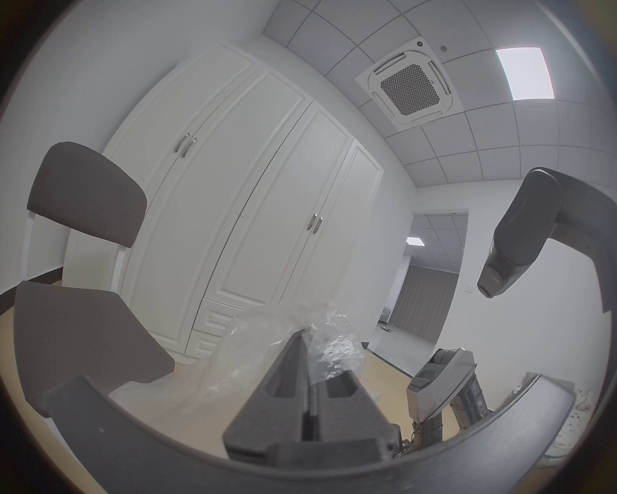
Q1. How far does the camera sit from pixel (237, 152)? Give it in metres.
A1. 0.717

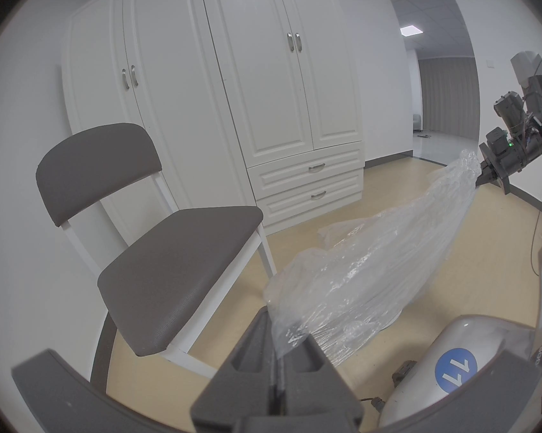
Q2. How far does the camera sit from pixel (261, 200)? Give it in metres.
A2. 0.935

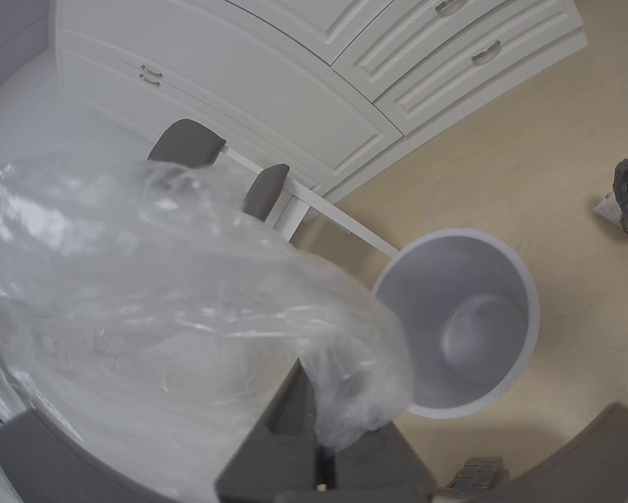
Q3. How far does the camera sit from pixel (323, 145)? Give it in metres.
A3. 0.803

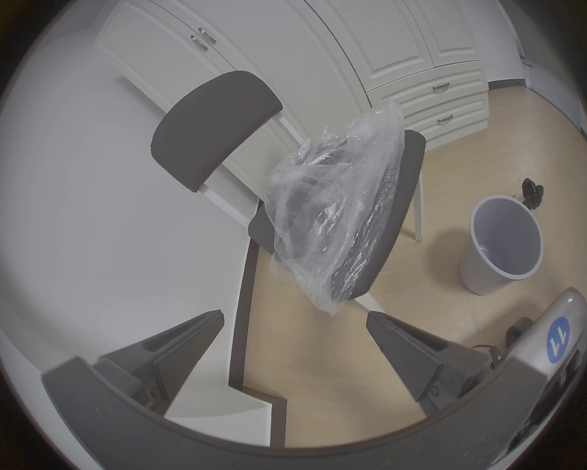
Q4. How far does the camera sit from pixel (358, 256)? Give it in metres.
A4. 0.187

